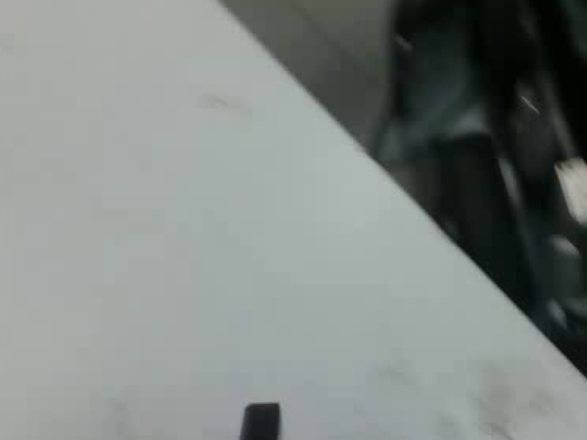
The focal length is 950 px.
[request] Depth estimate for the spot at (55,142), please. Measure in cm. Reply in plain English.
[reply] 46.2cm, roughly.
[request] What is the true 3D distance from the spot at (55,142) to the spot at (21,110)? Measure in cm. Reply in plain English.
[reply] Around 2.7cm.
[request] How much distance lies between the spot at (126,322) and the spot at (96,66), point to point? Measure in cm. Reply in plain English.
[reply] Estimated: 13.5cm.
[request] What is the distance between the camera and the spot at (21,110)? Measure in cm. Reply in plain English.
[reply] The spot at (21,110) sits about 47.3cm away.
[request] Depth order question: does the spot at (13,98) come after the spot at (331,30) going away from the camera?
[reply] no
[request] How much distance lies between the spot at (13,98) and the spot at (331,30), point to point? Measure in cm. Reply in plain English.
[reply] Just about 75.9cm.
